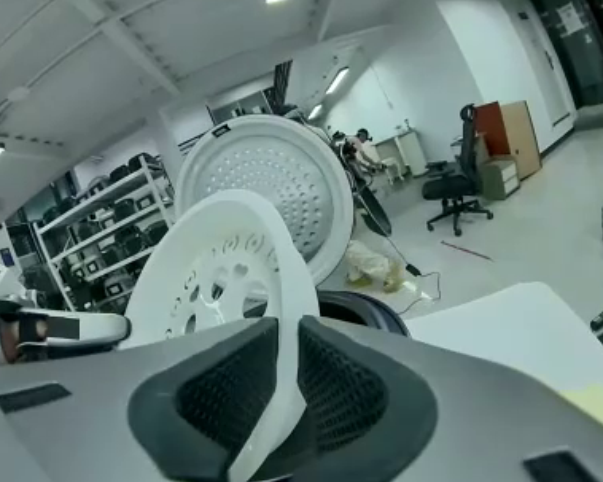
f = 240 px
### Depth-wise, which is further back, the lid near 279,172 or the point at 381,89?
The point at 381,89 is further.

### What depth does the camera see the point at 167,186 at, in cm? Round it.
The camera is 277 centimeters from the point at 167,186.

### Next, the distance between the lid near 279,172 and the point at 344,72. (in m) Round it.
I get 4.74 meters.

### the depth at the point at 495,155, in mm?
I'd say 2248 millimeters.

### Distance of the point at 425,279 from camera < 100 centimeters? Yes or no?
No.

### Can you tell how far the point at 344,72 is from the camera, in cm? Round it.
I'd estimate 383 centimeters.

